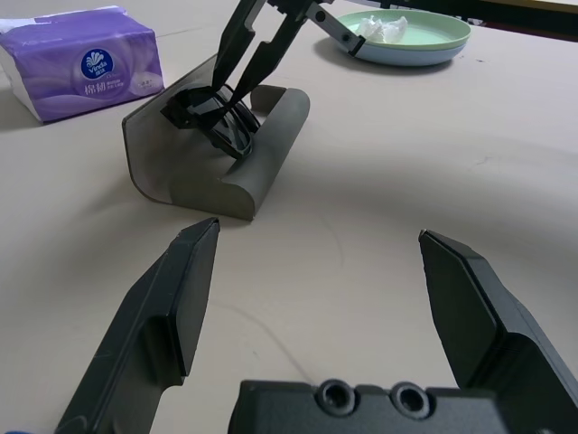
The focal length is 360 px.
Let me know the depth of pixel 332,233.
9 in
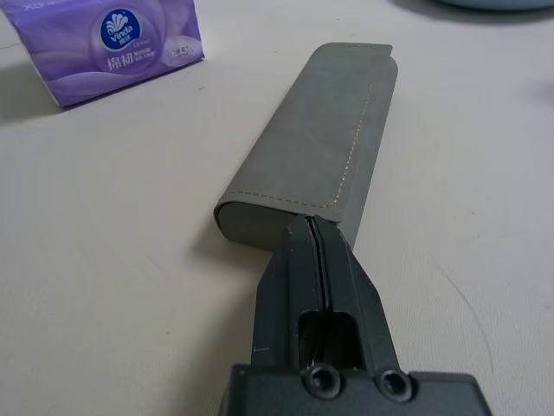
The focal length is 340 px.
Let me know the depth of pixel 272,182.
6 in
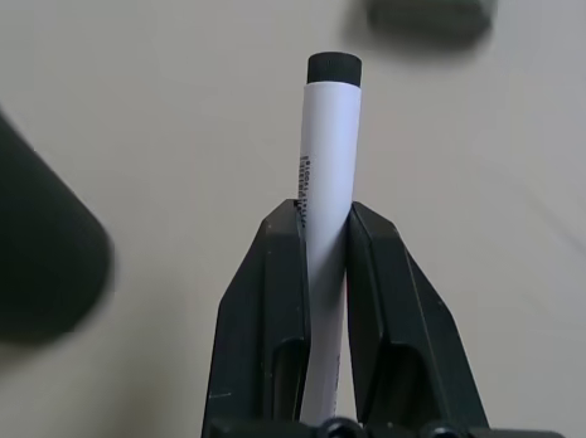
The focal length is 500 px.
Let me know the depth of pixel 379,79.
10 in
